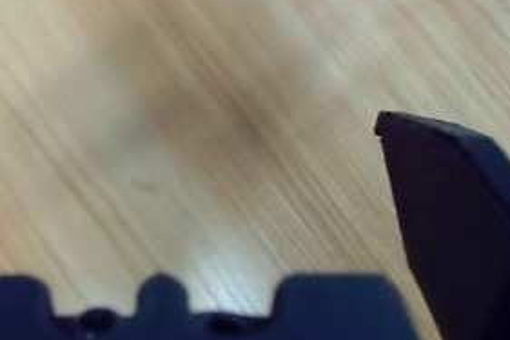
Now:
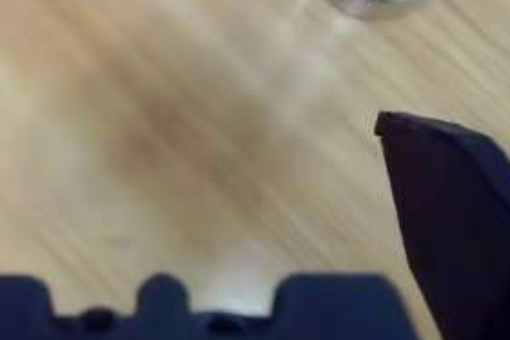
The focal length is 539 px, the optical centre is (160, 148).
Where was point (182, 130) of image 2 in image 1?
[221, 76]
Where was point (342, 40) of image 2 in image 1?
[400, 4]
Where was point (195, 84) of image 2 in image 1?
[240, 30]
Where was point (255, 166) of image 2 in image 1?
[292, 124]
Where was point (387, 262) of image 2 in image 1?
hidden
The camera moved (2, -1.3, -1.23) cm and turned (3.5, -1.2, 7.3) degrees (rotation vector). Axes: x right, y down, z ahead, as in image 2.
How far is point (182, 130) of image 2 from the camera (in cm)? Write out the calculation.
Match in image 1: (221, 76)
Lens distortion: small
Without the rotation = (221, 76) rotated by (-3.5, 1.2, -7.3) degrees = (224, 101)
Shift in x = 224 − 182 = 42 px
Pixels from centre = 224 − 160 = 64 px
Depth = (focal length × move right − pixels from centre × move ahead) ÷ shift = (539 × 2 − 64 × (-1.23)) ÷ 42 = (1078 − (-78.72)) ÷ 42 = 1156.72 ÷ 42 = 27.5 cm
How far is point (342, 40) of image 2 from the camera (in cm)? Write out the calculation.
Match in image 1: (400, 4)
Lens distortion: small
Without the rotation = (400, 4) rotated by (-3.5, 1.2, -7.3) degrees = (392, 8)
Shift in x = 392 − 342 = 50 px
Pixels from centre = 392 − 160 = 232 px
Depth = (focal length × move right − pixels from centre × move ahead) ÷ shift = (539 × 2 − 232 × (-1.23)) ÷ 50 = (1078 − (-285.36)) ÷ 50 = 1363.36 ÷ 50 = 27.3 cm
